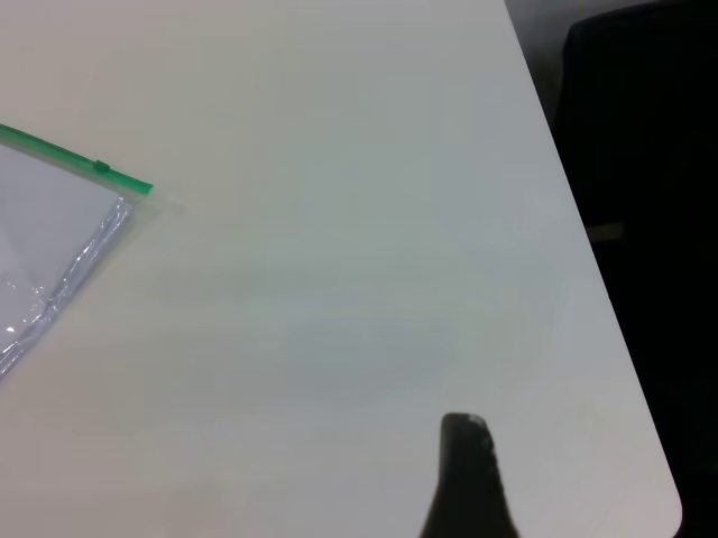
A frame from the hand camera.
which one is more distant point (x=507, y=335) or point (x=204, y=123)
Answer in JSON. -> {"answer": "point (x=204, y=123)"}
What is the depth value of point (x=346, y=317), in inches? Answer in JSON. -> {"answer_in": 20.0}
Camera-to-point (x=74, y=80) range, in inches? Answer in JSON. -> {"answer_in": 24.0}
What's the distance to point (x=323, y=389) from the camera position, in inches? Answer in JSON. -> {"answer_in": 18.8}
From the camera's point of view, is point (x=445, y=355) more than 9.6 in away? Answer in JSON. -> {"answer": true}
